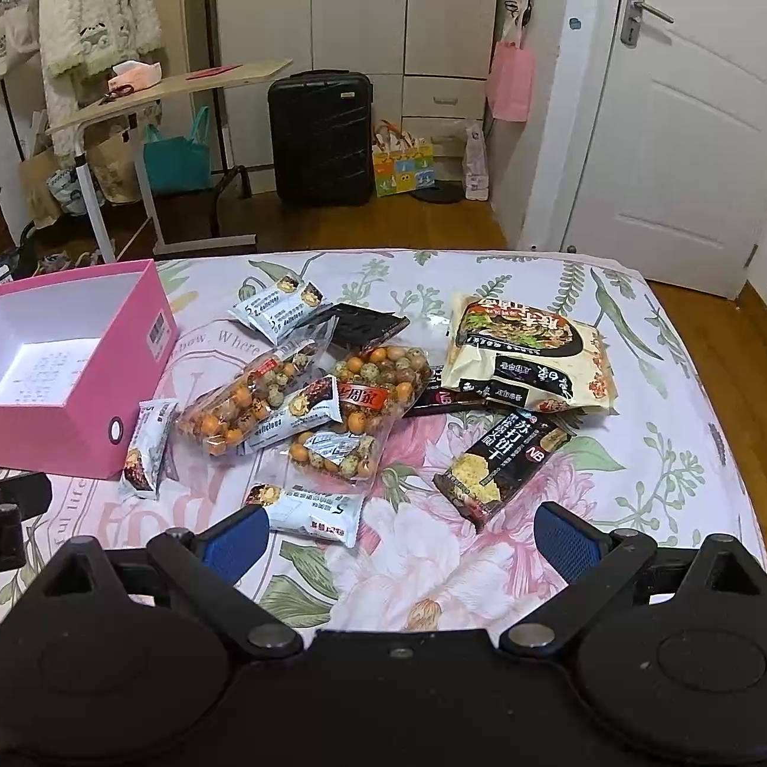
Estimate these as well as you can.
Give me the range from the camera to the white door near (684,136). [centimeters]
94.3
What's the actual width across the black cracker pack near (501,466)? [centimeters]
5.5
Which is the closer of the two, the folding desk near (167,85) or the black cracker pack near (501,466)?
black cracker pack
